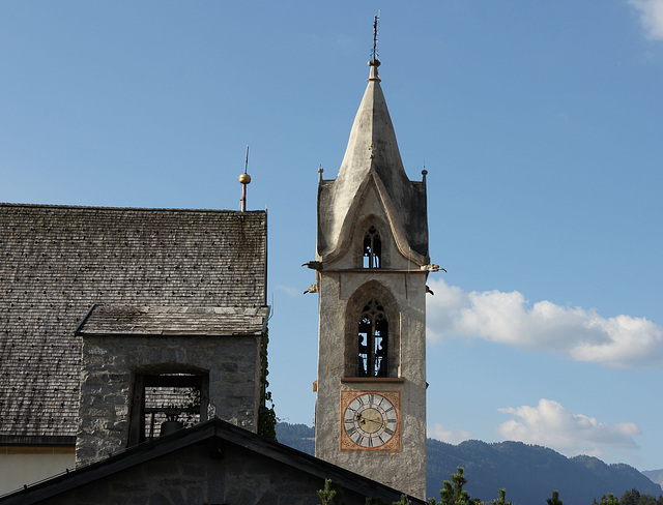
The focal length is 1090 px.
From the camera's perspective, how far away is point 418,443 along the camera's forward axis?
26844mm

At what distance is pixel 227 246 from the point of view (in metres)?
26.5

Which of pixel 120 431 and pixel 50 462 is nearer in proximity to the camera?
pixel 120 431

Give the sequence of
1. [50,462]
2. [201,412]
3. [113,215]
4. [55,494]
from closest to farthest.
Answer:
1. [55,494]
2. [201,412]
3. [50,462]
4. [113,215]

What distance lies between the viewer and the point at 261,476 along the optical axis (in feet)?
39.1

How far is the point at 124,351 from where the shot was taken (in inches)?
524

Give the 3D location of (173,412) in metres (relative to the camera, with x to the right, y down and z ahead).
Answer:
(-2.15, 2.17, 14.75)

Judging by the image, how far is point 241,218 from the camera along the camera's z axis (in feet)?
90.1

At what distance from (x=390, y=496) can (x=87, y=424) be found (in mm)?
3819

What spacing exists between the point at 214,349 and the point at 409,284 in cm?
1531

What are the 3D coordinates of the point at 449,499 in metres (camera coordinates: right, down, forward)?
(1.21, 2.53, 11.13)

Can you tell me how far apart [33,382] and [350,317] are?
8680 mm

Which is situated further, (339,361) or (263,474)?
(339,361)

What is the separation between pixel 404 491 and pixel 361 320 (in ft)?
15.3

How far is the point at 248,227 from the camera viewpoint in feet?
89.0

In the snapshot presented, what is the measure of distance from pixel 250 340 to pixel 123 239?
561 inches

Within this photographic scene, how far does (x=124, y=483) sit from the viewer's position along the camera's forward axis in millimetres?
11789

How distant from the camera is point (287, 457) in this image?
464 inches

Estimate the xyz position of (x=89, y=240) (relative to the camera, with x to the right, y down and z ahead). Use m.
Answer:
(-5.94, -0.29, 26.69)

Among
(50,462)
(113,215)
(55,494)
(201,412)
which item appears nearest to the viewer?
(55,494)

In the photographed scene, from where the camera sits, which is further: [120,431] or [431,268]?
[431,268]

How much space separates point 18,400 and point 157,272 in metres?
4.88

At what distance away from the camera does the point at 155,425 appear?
69.3 feet
